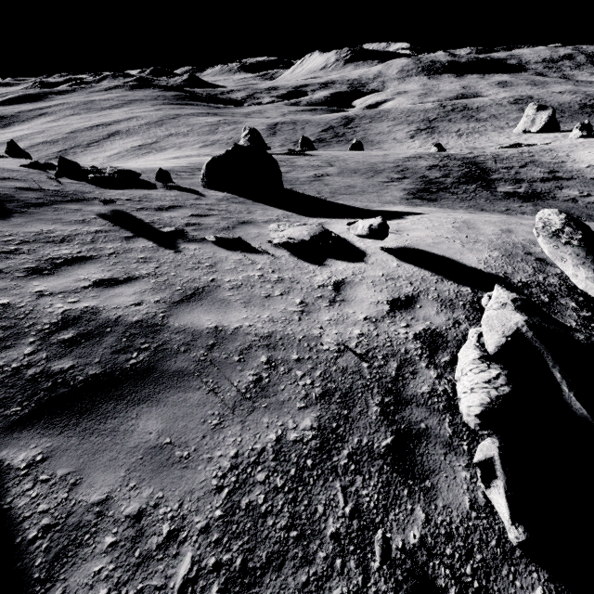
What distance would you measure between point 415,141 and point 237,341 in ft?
217

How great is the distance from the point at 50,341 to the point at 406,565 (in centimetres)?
369

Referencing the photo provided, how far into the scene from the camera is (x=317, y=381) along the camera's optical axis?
10.1 ft

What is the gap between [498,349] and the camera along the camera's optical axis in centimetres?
276

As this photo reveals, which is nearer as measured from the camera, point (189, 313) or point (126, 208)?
point (189, 313)

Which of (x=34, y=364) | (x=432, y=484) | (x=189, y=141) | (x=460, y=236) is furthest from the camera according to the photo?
(x=189, y=141)

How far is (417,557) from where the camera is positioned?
1.95m

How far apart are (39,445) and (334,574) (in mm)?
2358

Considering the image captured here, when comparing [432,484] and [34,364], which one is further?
[34,364]

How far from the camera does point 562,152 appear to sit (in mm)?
27062

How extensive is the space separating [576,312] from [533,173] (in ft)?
74.0

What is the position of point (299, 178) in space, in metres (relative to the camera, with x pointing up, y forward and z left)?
(6.56, 16.47, -0.13)

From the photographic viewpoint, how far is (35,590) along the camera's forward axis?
5.52 feet

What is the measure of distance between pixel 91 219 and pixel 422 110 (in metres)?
93.2

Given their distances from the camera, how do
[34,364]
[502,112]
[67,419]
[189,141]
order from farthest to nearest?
1. [502,112]
2. [189,141]
3. [34,364]
4. [67,419]

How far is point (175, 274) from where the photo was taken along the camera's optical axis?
463cm

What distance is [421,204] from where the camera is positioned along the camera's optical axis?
43.2 ft

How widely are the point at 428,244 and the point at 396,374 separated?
177 inches

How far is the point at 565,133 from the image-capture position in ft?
159

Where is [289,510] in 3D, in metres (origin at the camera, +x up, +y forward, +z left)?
(-1.53, 2.12, 0.06)

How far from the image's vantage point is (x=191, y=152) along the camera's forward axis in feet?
170

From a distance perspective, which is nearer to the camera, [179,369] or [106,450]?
[106,450]

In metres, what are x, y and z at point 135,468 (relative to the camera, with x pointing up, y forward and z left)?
(-1.29, 2.24, 1.22)
